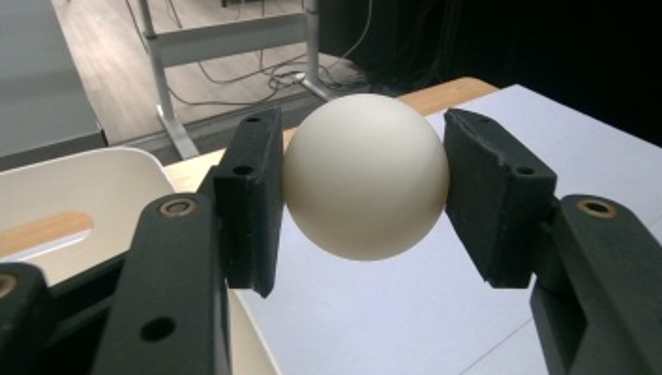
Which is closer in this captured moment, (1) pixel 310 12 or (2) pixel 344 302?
(2) pixel 344 302

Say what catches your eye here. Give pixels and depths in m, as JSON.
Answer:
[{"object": "white ball", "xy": [366, 177], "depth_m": 0.103}]

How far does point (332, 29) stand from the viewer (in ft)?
7.185

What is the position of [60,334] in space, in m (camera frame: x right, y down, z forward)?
(-0.042, 0.023, 0.064)

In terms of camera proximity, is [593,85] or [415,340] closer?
[415,340]

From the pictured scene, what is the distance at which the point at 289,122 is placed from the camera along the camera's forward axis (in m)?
1.946

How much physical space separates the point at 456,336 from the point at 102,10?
156.74 inches

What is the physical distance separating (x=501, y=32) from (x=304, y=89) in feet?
3.556

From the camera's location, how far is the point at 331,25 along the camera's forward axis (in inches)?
86.34

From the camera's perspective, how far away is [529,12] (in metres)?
1.380

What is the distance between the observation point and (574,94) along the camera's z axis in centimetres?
130.7

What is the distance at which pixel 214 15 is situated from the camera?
3.306m

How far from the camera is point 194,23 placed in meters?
3.101

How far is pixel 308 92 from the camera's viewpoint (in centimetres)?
221.1

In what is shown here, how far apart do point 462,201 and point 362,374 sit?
229 millimetres

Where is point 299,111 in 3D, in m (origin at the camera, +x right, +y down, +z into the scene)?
(-0.160, -0.383, 2.040)

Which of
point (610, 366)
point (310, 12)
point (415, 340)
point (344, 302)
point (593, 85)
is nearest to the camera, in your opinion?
point (610, 366)

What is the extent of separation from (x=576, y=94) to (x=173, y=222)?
4.956 feet
